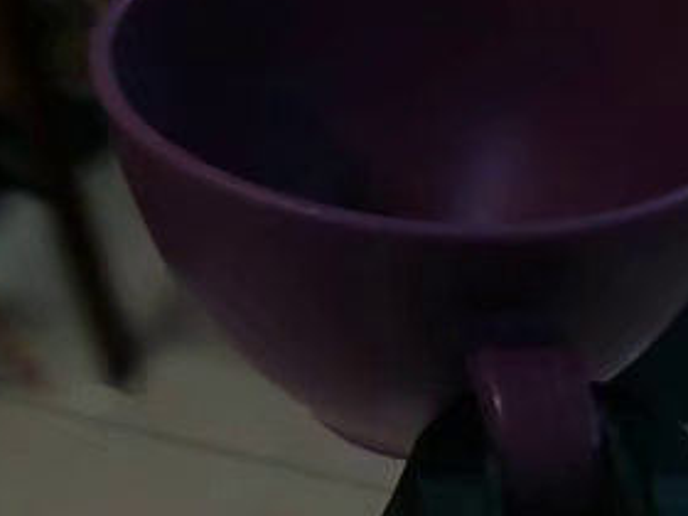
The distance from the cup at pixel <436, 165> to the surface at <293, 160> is 1.0 in.
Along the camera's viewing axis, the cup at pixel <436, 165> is 6.7 in out.
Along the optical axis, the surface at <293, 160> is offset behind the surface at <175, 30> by 1.0 in.
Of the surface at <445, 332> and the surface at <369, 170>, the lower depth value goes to the surface at <445, 332>.
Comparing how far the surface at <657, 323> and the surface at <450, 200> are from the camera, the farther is the surface at <450, 200>.
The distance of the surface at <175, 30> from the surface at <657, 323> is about 2.9 in.
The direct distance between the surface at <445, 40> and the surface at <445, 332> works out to 3.0 in.
